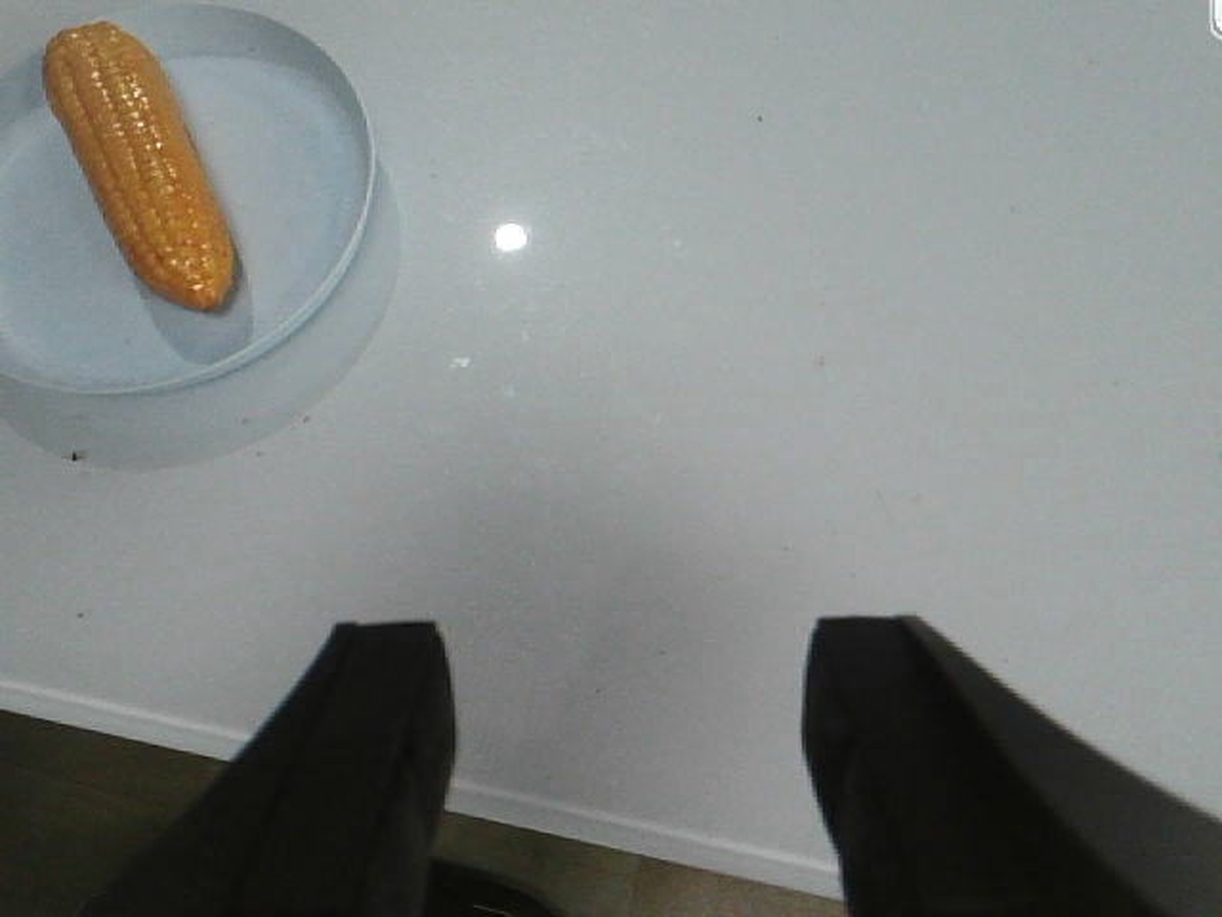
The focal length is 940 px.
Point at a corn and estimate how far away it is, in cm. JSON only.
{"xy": [111, 100], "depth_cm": 37.0}
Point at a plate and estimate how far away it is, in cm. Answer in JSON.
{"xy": [277, 123], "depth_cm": 41.4}
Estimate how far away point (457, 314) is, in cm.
37.8
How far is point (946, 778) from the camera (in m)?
0.084
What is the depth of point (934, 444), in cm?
35.3
